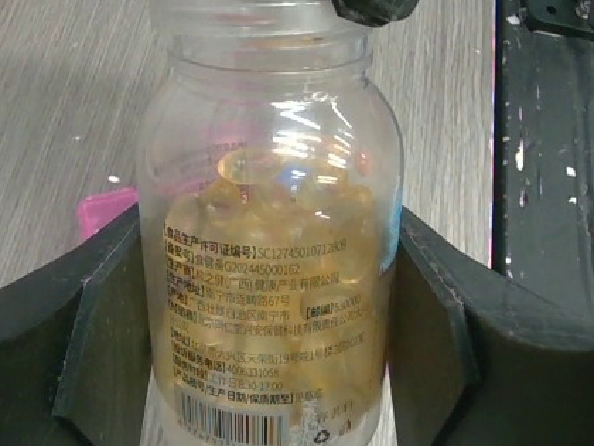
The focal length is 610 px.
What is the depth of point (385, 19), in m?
0.09
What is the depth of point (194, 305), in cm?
10.2
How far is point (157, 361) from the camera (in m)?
0.12
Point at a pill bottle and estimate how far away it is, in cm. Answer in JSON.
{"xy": [268, 143], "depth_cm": 9.4}
